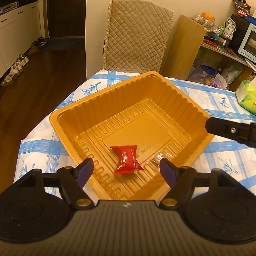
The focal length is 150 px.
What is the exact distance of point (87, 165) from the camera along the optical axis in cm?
12.0

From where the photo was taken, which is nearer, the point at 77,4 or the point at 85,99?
the point at 85,99

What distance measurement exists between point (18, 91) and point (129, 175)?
177.2 centimetres

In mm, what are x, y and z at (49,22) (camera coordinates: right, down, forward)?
(-1495, -2009, 1966)

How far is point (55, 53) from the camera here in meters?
1.90

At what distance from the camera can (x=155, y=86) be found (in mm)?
354

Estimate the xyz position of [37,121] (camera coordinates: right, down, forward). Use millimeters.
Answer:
(-821, -56, 1157)

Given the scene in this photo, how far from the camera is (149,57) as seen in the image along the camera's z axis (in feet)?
3.18

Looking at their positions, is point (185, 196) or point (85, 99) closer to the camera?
point (185, 196)

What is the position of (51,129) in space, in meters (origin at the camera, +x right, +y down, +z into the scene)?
(-0.162, 0.004, 0.285)

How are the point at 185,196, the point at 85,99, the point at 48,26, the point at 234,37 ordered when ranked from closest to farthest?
1. the point at 185,196
2. the point at 85,99
3. the point at 234,37
4. the point at 48,26

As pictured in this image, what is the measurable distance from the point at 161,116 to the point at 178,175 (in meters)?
0.27

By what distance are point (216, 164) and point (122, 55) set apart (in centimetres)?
92.1

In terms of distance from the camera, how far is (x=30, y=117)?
1166 millimetres

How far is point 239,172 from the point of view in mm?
284

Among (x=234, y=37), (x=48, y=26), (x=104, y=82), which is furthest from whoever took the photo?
(x=48, y=26)

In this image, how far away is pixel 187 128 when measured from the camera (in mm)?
330

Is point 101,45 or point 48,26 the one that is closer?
point 101,45

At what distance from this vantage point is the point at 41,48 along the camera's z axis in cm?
194.1

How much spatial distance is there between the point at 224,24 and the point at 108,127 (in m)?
1.30

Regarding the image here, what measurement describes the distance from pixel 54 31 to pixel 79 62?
130.8 cm

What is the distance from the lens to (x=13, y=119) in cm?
112.0

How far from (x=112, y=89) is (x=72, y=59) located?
1926mm
